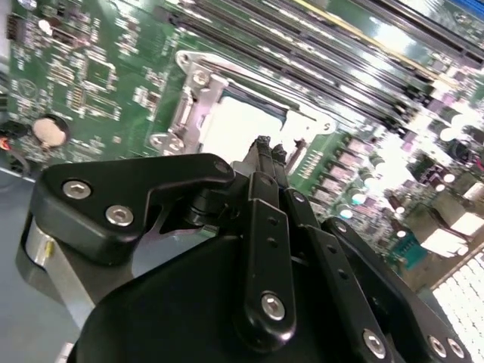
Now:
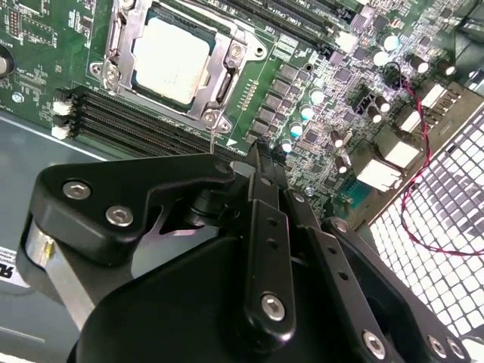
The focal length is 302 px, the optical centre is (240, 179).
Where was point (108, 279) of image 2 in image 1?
on the gripper
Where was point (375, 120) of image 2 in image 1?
[438, 189]
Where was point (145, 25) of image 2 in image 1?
[217, 102]
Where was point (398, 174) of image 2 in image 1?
[463, 241]
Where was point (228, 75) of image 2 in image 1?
[295, 148]
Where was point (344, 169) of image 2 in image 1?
[403, 233]
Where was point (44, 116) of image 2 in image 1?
hidden
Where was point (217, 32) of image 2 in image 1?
[288, 109]
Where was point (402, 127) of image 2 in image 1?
[463, 194]
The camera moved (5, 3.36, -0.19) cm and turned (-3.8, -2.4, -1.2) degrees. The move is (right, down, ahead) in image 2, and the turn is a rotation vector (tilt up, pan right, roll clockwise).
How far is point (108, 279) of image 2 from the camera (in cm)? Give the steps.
In image 1: it moves with the camera, so can't triangulate
Depth by eye ≈ 6.8 cm
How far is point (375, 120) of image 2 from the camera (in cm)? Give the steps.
In image 1: (438, 189)
Lens distortion: small
Without the rotation = (438, 189) rotated by (3.8, 2.4, 1.2) degrees = (456, 173)
Shift in x = 456 - 375 = 81 px
Pixels from centre = 456 - 240 = 216 px
Depth = (focal length · move right - pixels from centre · move ahead) / shift = (302 · 5 - 216 · (-0.19)) / 81 = (1510 - (-41.04)) / 81 = 1551.04 / 81 = 19.1 cm
